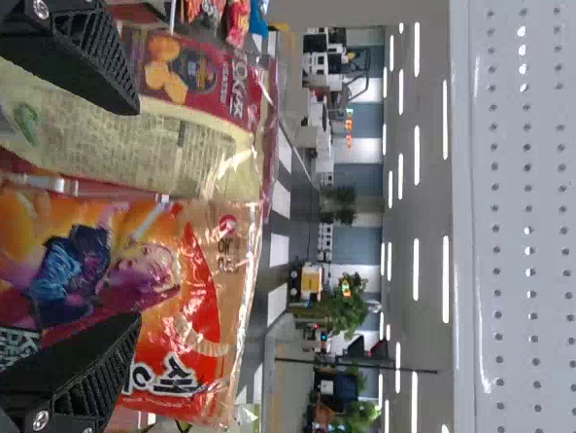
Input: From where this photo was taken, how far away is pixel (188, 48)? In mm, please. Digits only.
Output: 297
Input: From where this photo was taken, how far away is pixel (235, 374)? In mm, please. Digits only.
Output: 277
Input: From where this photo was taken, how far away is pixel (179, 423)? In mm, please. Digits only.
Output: 301
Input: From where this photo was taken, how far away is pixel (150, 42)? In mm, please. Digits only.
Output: 281
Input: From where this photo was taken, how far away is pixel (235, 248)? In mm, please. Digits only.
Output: 275
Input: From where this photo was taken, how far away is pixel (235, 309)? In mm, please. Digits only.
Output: 271
